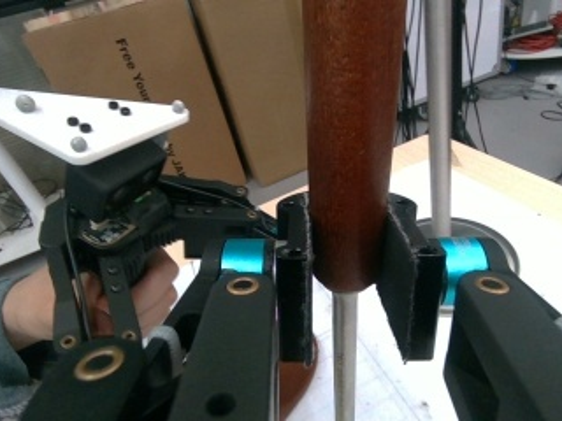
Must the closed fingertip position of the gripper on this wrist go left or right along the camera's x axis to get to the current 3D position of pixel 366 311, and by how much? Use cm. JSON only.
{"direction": "right", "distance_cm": 6.9}

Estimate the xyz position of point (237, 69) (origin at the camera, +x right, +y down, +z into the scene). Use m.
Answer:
(-0.180, -0.599, 1.629)

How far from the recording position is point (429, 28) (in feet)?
0.89

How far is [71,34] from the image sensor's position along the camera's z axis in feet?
4.72

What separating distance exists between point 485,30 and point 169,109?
2.42 m

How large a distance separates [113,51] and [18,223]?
1209 millimetres

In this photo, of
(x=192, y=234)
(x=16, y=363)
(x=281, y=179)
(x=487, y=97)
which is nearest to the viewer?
(x=192, y=234)

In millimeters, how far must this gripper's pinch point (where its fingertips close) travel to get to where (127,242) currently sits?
124

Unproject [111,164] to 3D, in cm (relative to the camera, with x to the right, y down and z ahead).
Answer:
(-7.6, -2.1, 17.5)

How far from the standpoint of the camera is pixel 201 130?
1786mm

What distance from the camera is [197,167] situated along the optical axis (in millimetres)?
1872

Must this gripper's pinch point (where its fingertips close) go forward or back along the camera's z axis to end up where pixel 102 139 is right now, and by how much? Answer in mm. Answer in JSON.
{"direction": "forward", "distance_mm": 54}

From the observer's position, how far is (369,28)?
2.59 inches

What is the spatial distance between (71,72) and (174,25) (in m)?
0.44

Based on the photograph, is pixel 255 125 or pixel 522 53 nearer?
pixel 255 125

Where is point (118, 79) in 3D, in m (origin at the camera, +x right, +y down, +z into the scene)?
(-0.651, -0.527, 1.571)

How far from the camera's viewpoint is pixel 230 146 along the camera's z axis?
6.120 feet

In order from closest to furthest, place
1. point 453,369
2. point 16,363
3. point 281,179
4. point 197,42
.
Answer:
1. point 453,369
2. point 16,363
3. point 197,42
4. point 281,179

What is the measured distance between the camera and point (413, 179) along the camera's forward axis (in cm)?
53.9

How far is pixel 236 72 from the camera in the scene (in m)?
1.64

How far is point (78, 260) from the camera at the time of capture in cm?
19.1

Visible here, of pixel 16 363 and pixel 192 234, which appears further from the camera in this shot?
pixel 16 363

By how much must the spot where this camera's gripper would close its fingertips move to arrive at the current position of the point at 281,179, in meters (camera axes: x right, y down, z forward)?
(-0.008, -0.162, 1.838)

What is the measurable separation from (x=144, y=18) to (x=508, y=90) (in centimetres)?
201.6

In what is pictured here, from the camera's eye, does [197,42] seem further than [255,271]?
Yes

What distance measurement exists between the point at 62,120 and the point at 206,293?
13.4cm

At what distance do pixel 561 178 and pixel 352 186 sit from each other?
5.738 ft
